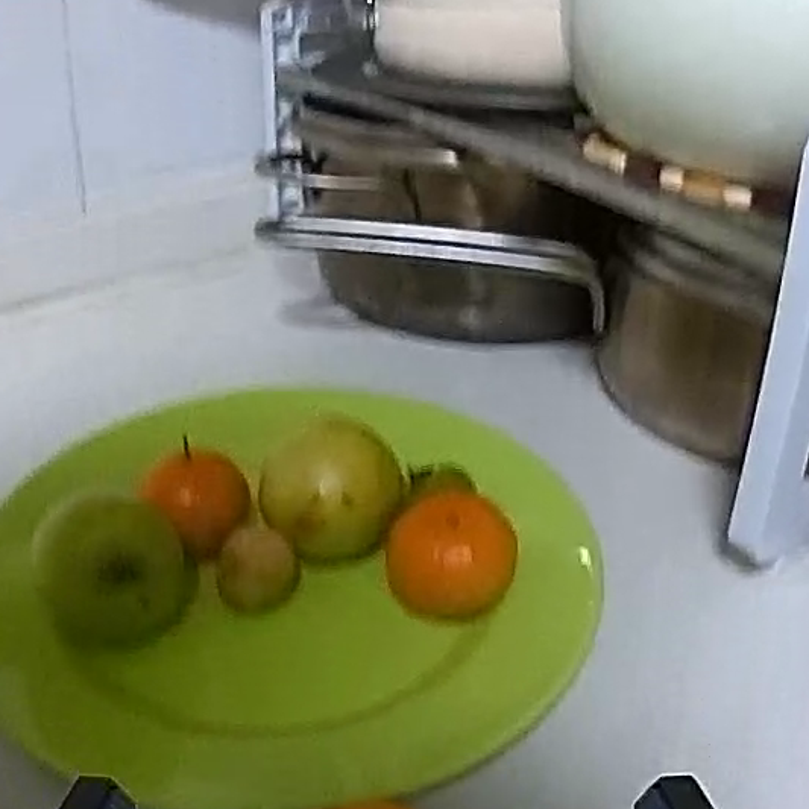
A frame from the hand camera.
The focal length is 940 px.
Is the smooth orange oval fruit at pixel (450, 551) narrower than 0.8 inches or not?
[a] Yes
[b] No
b
Which side of the image would the smooth orange oval fruit at pixel (450, 551) move toward on its way to the green fruit at pixel (113, 571), the left or the right?
[a] right
[b] left
b
Is the 2.7 inches opening of the gripper wide enough for the green fruit at pixel (113, 571)?
[a] No
[b] Yes
b
